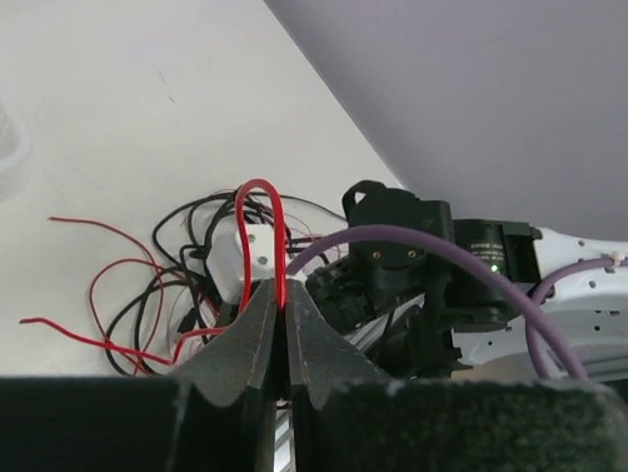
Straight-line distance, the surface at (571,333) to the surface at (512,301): 21.1 centimeters.
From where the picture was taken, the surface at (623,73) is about 65.0 centimeters away.
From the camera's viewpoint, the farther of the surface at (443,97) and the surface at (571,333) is the surface at (443,97).
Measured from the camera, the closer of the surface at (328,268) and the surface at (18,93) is the surface at (328,268).
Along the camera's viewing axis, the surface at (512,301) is 36.3 centimeters out.
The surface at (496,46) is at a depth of 73.9 centimeters.
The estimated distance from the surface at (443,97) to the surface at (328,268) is 54.4 centimeters.
